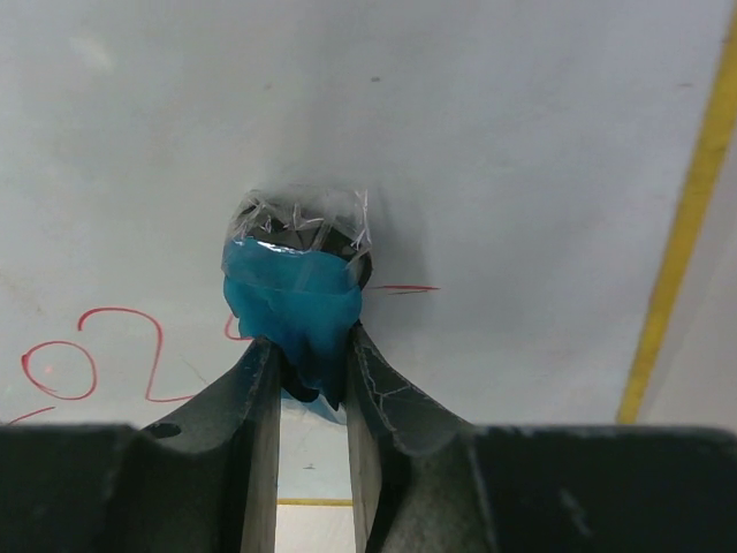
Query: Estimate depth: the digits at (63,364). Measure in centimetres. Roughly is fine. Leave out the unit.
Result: 20
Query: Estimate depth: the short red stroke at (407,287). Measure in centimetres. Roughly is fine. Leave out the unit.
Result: 15
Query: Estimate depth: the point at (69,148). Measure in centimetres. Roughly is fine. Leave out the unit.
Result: 12
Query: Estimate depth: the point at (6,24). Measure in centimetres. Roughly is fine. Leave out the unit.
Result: 10
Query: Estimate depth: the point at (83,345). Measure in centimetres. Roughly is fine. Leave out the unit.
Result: 19
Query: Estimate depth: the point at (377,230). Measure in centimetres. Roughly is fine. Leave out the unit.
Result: 13
